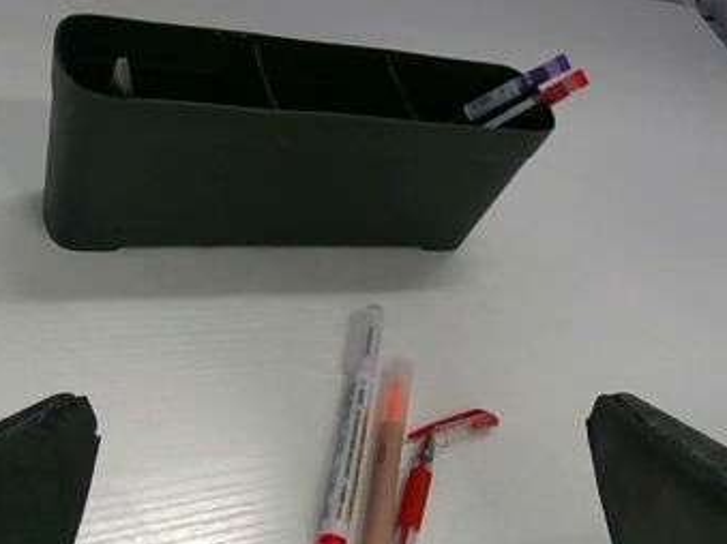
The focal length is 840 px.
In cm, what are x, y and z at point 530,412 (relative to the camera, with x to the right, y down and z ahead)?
(8.7, 7.3, 43.1)

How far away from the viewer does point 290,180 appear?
1.304 ft

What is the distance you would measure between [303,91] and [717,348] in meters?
0.309

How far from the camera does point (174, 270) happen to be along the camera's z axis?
40.5cm

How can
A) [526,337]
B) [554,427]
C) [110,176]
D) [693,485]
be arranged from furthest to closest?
1. [526,337]
2. [554,427]
3. [110,176]
4. [693,485]

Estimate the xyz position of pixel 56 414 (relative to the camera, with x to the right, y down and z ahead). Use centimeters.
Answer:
(-5.0, 2.3, 13.5)

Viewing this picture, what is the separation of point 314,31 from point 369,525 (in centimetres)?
35.4

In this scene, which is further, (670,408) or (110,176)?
(670,408)

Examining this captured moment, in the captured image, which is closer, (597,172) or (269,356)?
(269,356)

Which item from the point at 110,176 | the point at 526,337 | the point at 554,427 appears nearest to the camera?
the point at 110,176

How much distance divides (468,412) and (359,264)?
0.328 ft

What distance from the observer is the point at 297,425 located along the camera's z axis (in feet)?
1.231

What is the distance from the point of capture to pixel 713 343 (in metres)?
0.523

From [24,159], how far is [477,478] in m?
0.268

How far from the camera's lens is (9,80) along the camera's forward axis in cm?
44.6

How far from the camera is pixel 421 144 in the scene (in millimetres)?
405

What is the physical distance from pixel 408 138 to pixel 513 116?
2.79 inches

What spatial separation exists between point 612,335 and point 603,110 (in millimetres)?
234

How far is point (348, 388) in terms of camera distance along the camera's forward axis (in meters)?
0.397

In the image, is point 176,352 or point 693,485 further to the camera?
point 176,352

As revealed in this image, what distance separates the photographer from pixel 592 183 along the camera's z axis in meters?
0.588

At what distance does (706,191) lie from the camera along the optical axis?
638 mm

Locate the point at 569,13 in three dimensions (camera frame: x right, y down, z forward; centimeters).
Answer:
(18.0, -22.5, 74.2)
